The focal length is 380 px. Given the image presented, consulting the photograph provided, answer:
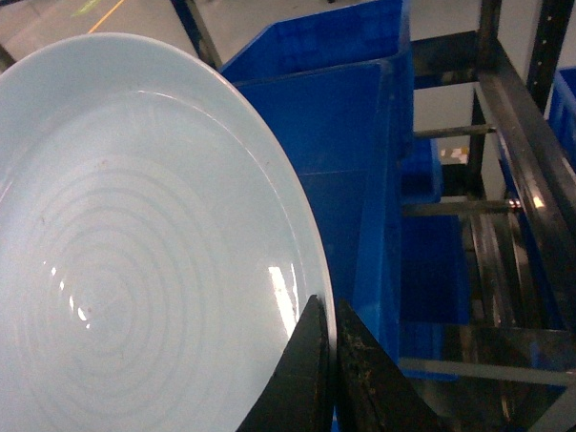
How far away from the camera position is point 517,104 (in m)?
0.664

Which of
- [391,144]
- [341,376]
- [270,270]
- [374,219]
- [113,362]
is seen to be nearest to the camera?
[341,376]

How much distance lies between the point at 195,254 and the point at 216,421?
0.050m

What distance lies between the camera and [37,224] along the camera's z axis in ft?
0.485

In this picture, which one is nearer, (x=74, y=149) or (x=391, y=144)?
(x=74, y=149)

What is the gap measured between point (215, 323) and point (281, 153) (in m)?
0.058

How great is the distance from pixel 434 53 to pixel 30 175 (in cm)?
95.9

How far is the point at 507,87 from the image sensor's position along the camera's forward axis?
71.7cm

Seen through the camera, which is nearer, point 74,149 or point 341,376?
point 341,376

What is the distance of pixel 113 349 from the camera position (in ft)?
0.419

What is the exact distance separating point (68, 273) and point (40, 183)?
0.124 feet

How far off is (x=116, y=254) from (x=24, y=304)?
1.88 inches

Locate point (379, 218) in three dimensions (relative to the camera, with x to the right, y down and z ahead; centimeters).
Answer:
(6.2, 0.2, 26.0)

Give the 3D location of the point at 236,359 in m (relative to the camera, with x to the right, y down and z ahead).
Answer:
(-0.015, 0.042, 0.111)

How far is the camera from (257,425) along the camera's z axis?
60 millimetres

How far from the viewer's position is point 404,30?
2.100 feet

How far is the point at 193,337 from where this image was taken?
0.117 metres

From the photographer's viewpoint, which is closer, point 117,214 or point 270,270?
point 270,270

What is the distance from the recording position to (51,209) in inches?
5.78

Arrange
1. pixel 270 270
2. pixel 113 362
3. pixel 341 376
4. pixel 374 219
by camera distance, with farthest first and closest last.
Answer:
pixel 374 219 > pixel 113 362 > pixel 270 270 > pixel 341 376

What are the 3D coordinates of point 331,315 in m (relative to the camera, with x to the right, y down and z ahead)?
(0.010, 0.022, 0.085)

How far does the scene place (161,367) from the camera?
0.120 metres

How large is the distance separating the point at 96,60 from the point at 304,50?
91.6 cm
